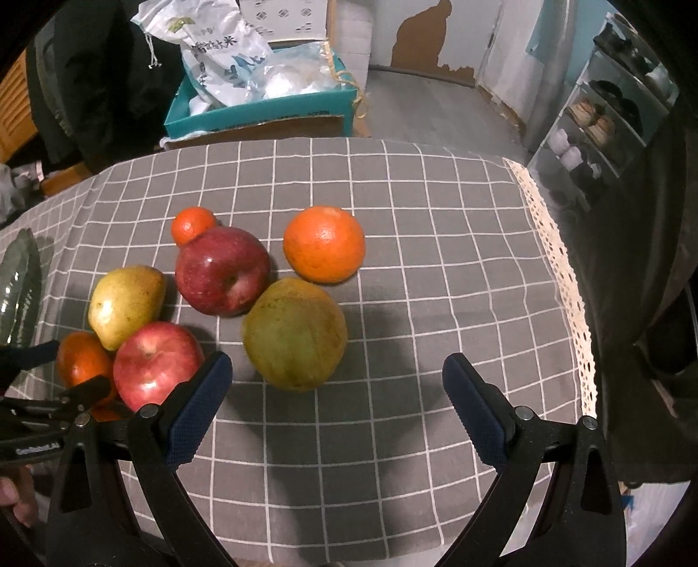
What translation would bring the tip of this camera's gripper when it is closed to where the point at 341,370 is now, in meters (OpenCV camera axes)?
(0.002, 0.031, 0.072)

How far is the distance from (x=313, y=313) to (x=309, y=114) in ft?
1.319

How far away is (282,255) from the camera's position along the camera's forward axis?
0.241 metres

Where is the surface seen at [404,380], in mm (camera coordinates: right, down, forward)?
(53, 78, 198)

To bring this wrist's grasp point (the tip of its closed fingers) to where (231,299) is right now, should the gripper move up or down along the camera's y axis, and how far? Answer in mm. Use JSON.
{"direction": "up", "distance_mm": 24}

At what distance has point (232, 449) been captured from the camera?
0.162 meters

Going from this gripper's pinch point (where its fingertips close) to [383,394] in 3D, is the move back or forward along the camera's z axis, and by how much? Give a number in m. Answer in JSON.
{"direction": "forward", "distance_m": 0.064}

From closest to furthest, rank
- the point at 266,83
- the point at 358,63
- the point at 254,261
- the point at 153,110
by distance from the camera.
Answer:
the point at 254,261 < the point at 266,83 < the point at 153,110 < the point at 358,63

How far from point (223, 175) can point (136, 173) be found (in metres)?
0.134

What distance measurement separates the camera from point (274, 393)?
0.623 ft

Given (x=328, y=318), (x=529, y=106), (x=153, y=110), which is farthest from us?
(x=529, y=106)

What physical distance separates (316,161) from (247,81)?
1.023ft

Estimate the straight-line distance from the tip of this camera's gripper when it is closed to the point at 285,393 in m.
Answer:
0.088

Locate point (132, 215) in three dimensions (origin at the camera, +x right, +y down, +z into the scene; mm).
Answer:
(-239, -78, 239)

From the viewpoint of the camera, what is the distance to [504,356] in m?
0.201

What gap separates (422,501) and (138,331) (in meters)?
0.244

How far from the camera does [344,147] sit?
10.65 inches

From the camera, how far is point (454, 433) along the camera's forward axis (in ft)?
0.579

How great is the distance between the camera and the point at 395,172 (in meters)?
0.268

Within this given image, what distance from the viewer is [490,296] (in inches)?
8.75

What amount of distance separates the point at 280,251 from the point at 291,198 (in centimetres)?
5.9

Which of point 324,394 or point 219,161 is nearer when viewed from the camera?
point 324,394

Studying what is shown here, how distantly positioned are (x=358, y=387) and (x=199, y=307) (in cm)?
13.2

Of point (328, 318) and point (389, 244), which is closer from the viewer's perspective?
point (328, 318)

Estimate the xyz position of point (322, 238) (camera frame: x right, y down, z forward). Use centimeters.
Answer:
(-1.1, -3.1, 18.7)

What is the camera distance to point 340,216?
0.192 meters

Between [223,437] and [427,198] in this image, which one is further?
[427,198]
